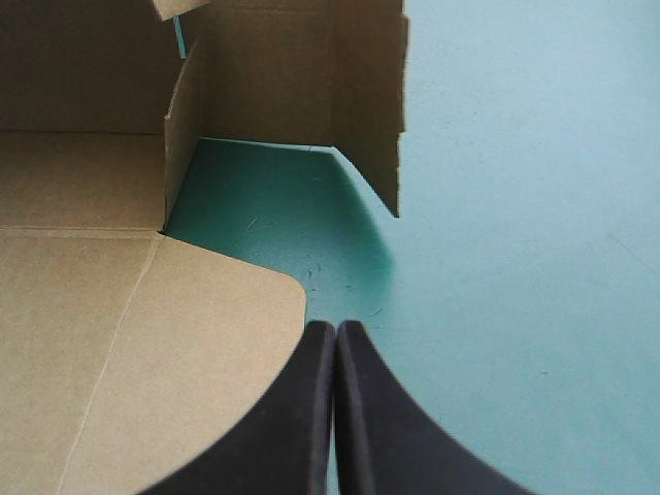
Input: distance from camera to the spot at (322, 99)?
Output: 13.7 in
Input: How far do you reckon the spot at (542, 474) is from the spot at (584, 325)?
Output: 3.4 in
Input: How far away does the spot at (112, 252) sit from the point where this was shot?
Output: 12.1 in
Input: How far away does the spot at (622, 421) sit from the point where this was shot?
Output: 9.5 in
